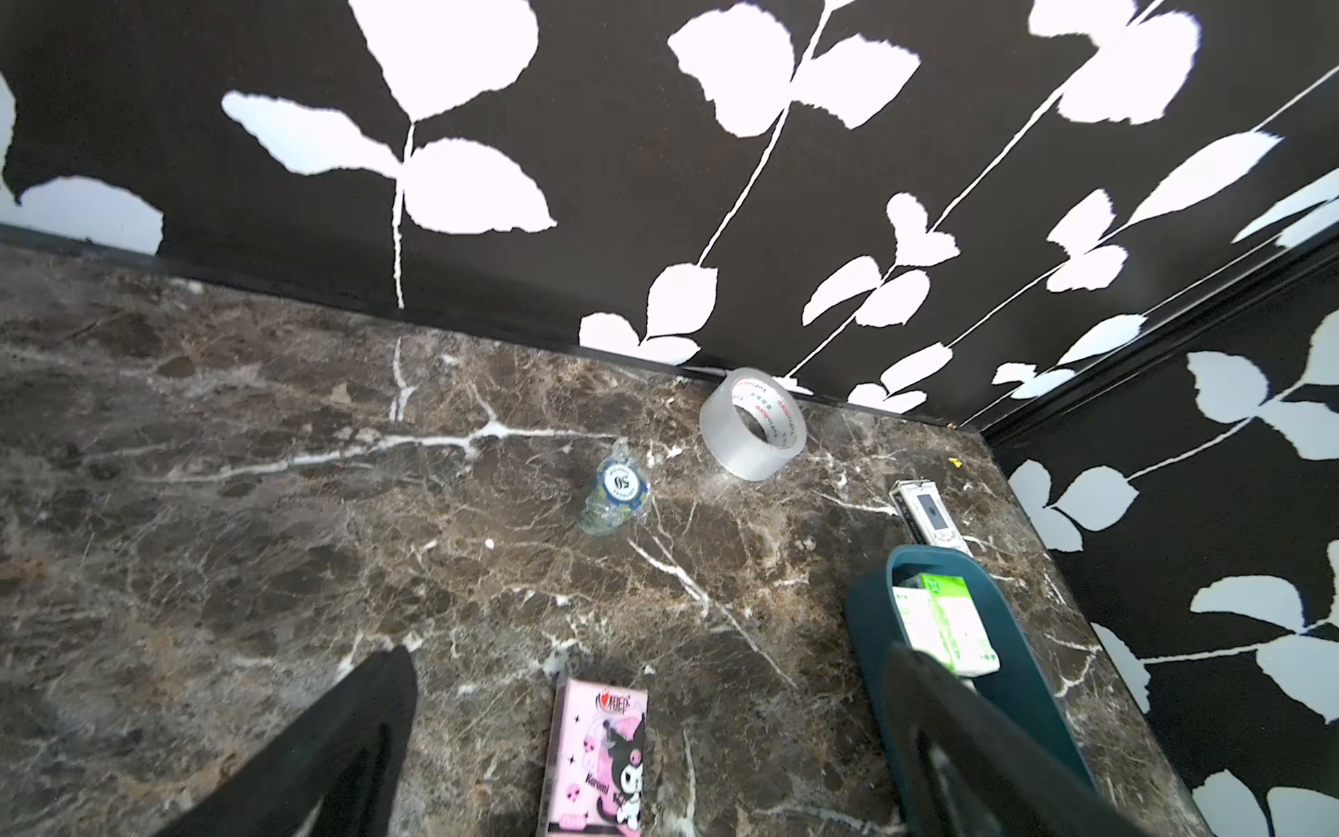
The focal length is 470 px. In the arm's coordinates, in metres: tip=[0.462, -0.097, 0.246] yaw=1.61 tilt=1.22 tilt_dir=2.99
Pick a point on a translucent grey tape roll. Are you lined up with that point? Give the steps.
Translucent grey tape roll: pixel (750, 457)
Going straight down, the gripper lands at: (466, 774)
Error right in the image ≈ 0.196 m
Error up in the image ≈ 0.229 m
Image right, in the arm's axes = (cos(yaw), sin(yaw)) = (cos(1.61), sin(1.61)) = (-0.039, 0.999)
Image up, in the arm's axes = (-sin(yaw), cos(yaw)) = (-0.999, -0.039)
Move = error right * image right + error up * image up = 0.196 * (-0.039, 0.999) + 0.229 * (-0.999, -0.039) = (-0.236, 0.187) m
Goal = tip + move = (0.462, -0.097) + (-0.236, 0.187) = (0.226, 0.090) m
Length of the move = sqrt((-0.236)^2 + 0.187^2) = 0.301 m
Lined up (within 0.02 m)? 0.301 >= 0.02, so no
